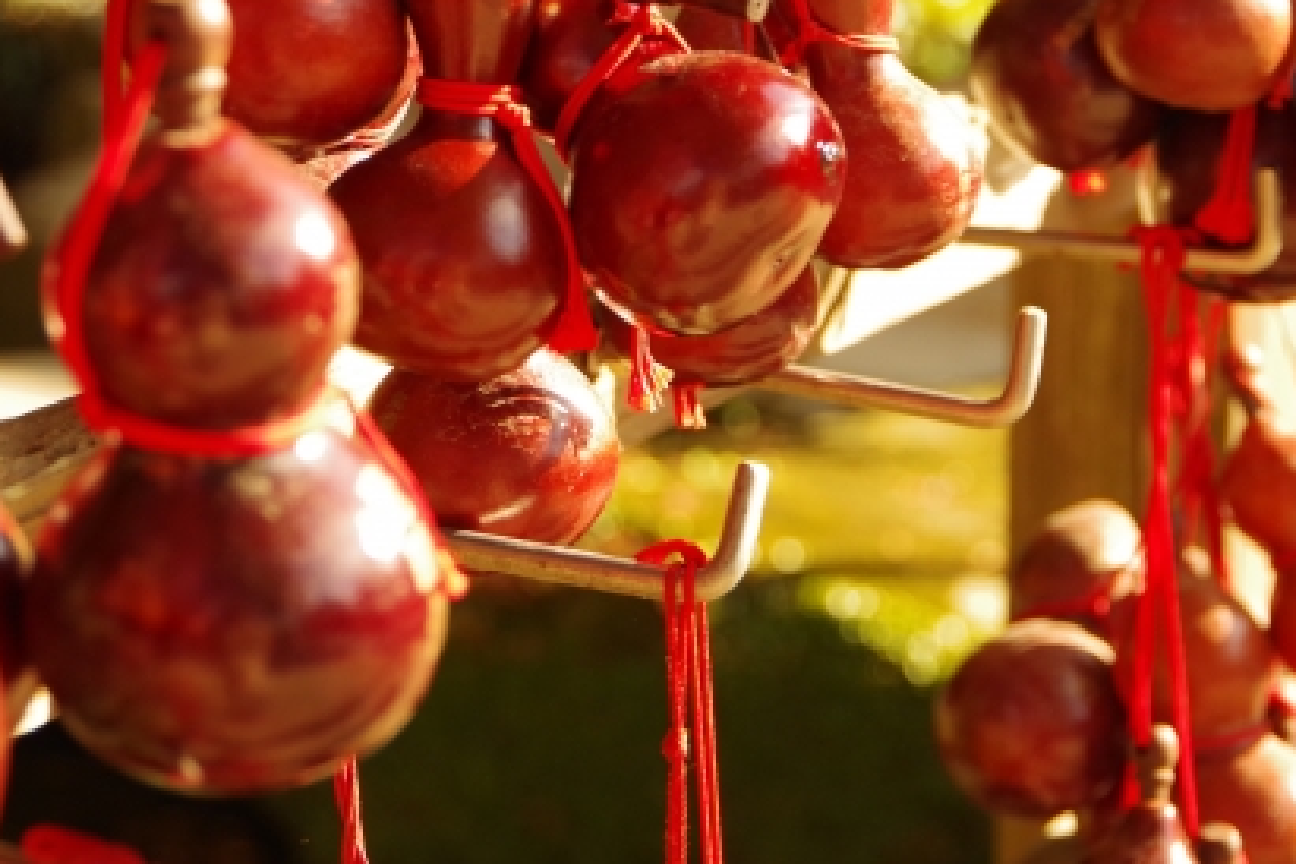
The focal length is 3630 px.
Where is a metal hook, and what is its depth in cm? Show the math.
Position in the image: (622, 569)
Edge pixels: (461, 566), (755, 537)
Size in the image = √((755 − 461)² + (566 − 537)²) = 295 px
True size ≈ 4.1 cm
Depth = focal length × true size ÷ size in the image = 3630 × 4.1 ÷ 295 = 50.5 cm
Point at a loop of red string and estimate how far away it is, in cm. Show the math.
Position in the image: (1155, 518)
Edge pixels: (1161, 228), (1187, 827)
Size in the image = √((1187 − 1161)² + (827 − 228)²) = 600 px
True size ≈ 10.7 cm
Depth = focal length × true size ÷ size in the image = 3630 × 10.7 ÷ 600 = 64.7 cm
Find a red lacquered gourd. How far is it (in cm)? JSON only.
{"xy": [231, 480], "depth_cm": 39.4}
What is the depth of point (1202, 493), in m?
0.727
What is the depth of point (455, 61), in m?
0.487
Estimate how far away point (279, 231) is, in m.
0.394
